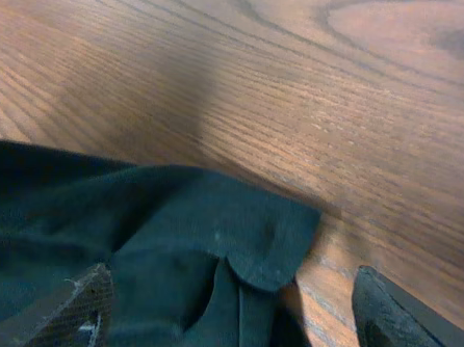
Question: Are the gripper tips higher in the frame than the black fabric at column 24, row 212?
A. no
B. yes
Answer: A. no

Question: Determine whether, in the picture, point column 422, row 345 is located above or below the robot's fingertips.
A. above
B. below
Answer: B. below

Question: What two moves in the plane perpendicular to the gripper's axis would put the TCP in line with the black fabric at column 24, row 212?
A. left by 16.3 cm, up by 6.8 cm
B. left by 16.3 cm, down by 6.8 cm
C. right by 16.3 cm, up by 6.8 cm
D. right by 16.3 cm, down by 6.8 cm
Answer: B. left by 16.3 cm, down by 6.8 cm

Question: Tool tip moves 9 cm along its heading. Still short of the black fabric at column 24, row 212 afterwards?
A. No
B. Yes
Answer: B. Yes

